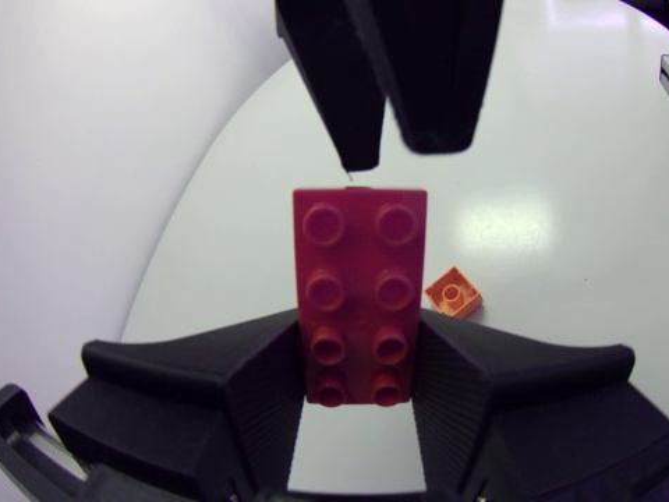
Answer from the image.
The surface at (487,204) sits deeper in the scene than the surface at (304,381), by 16 cm.
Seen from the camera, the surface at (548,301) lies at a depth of 19 cm.
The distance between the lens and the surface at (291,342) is 8 cm.
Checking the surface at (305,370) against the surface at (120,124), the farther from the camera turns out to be the surface at (120,124).
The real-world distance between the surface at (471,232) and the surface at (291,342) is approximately 22 cm.
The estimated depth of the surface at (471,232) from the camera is 25 cm.
